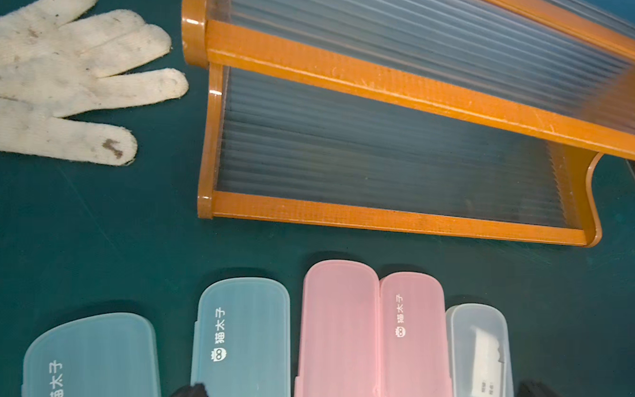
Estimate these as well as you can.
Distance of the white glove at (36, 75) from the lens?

The depth is 30.5 cm.

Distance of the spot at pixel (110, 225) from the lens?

The depth is 28.8 cm.

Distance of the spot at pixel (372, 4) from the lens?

The depth is 23.0 cm.

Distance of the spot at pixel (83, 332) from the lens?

The depth is 25.3 cm.

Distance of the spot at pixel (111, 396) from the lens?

The depth is 24.5 cm.

